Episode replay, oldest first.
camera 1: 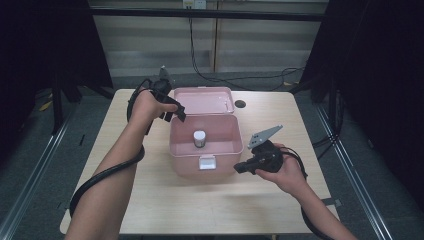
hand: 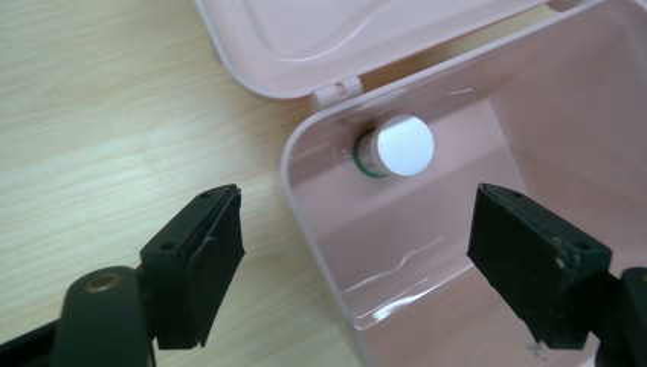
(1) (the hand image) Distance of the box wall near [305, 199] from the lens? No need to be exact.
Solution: about 10 inches
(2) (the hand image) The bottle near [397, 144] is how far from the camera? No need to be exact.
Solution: about 8 inches
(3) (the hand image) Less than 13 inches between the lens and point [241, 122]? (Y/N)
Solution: Y
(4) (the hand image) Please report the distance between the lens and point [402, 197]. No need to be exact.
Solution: about 11 inches
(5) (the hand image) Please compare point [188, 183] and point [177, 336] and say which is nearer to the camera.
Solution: point [177, 336]
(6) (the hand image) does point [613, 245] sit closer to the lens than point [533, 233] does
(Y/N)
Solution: N
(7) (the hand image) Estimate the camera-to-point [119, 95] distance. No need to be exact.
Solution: about 9 inches
